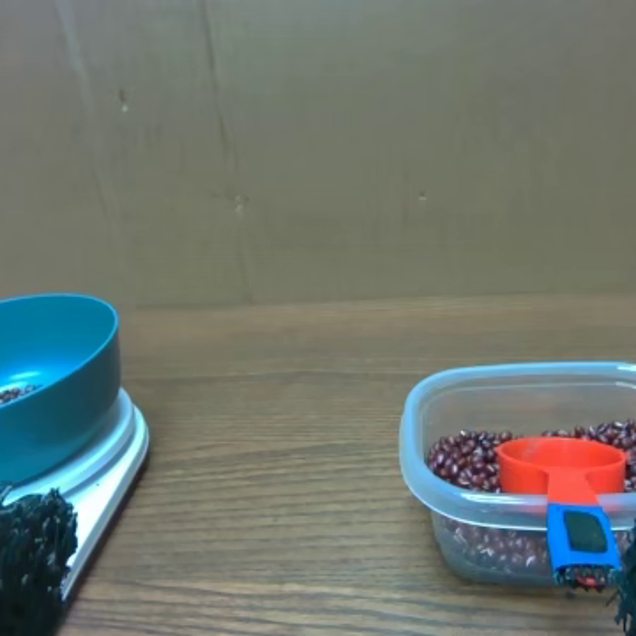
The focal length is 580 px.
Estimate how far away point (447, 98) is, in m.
0.536
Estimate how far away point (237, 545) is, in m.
0.333
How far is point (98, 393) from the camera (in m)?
0.347
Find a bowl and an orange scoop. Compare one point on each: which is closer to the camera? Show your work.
Bowl: pixel (27, 341), depth ≈ 42.9 cm
Orange scoop: pixel (583, 476), depth ≈ 25.9 cm
Comparison: 25.9 < 42.9
Answer: orange scoop
